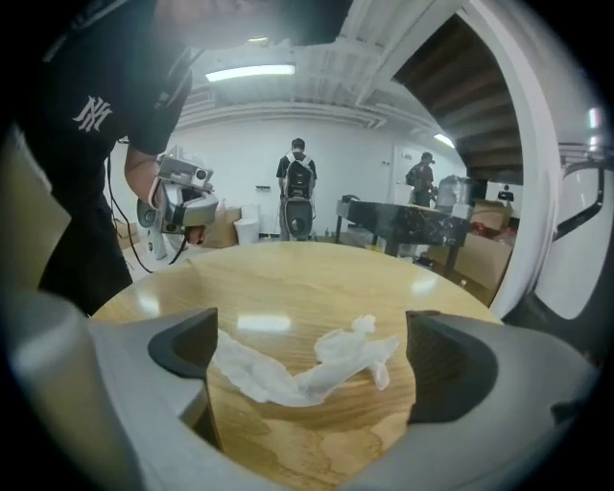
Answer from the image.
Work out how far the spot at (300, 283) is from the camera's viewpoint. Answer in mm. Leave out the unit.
230
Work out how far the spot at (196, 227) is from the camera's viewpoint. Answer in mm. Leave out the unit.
181
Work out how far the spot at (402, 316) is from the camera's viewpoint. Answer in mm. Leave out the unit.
157
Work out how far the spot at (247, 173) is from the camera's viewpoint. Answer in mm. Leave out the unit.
2677
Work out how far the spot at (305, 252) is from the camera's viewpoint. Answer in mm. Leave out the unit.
353
